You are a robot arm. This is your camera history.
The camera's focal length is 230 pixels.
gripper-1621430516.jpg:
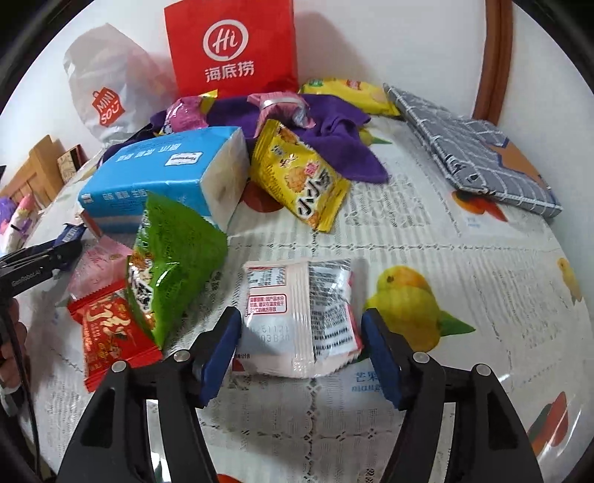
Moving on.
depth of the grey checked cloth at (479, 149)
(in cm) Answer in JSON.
{"estimate_cm": 24.9}

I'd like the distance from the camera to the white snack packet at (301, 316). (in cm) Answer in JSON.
{"estimate_cm": 10.7}

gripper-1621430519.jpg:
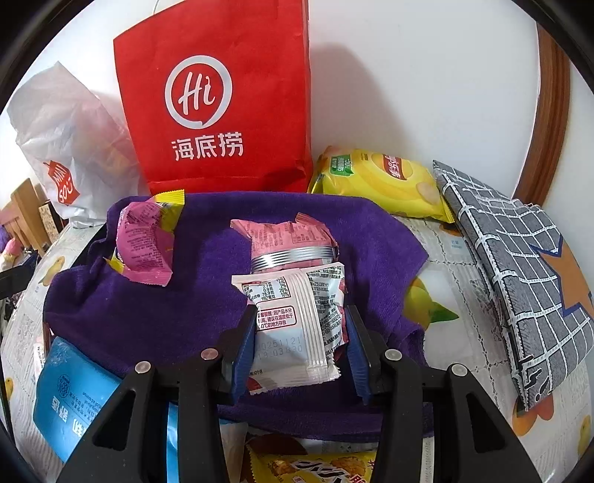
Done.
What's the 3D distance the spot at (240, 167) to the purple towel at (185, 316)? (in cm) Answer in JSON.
{"estimate_cm": 16.0}

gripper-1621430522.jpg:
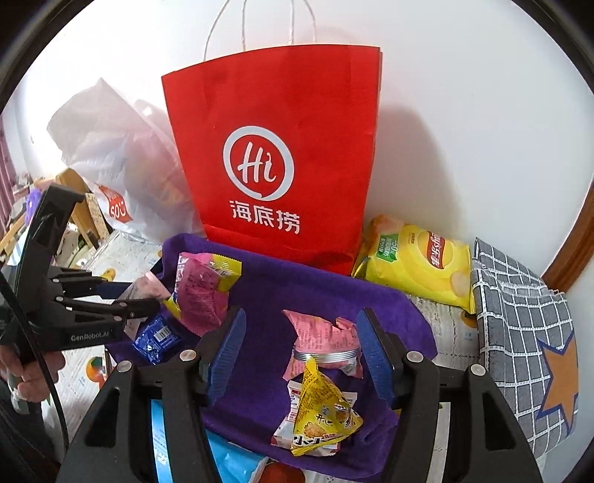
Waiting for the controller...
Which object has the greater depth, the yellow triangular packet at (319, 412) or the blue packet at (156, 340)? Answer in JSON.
{"estimate": "blue packet"}

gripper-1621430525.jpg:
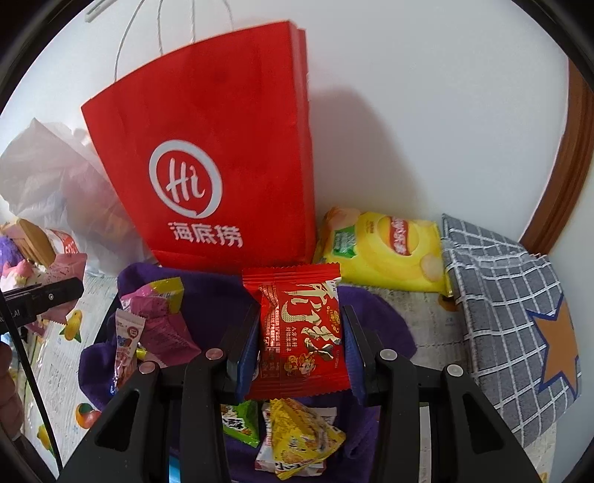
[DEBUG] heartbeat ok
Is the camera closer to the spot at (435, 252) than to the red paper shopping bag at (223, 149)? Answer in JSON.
{"estimate": false}

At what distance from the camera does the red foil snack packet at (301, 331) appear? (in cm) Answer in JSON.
{"estimate_cm": 10.0}

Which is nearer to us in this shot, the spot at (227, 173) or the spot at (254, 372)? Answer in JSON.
{"estimate": "spot at (254, 372)"}

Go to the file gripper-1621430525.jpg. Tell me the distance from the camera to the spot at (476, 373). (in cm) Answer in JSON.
{"estimate_cm": 15.2}

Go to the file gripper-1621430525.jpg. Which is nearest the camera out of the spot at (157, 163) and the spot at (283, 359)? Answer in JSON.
{"estimate": "spot at (283, 359)"}

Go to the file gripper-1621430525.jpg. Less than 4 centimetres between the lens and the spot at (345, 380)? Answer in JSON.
{"estimate": false}

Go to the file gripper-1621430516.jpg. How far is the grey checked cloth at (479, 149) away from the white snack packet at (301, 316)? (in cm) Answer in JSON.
{"estimate_cm": 36.7}

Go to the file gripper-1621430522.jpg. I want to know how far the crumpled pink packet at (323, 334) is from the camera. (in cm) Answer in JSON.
{"estimate_cm": 19.3}

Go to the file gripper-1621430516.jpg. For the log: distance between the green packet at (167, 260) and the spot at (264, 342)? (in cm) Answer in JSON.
{"estimate_cm": 6.5}

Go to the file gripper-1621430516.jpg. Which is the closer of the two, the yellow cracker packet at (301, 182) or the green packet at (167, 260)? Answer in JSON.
{"estimate": "green packet"}

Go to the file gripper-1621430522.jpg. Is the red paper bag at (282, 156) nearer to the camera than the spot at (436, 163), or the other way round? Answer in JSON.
{"estimate": "red paper bag at (282, 156)"}

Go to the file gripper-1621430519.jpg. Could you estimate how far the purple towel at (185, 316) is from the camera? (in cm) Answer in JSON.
{"estimate_cm": 16.6}

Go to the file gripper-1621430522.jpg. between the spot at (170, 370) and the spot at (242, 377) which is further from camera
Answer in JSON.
{"estimate": "spot at (242, 377)"}

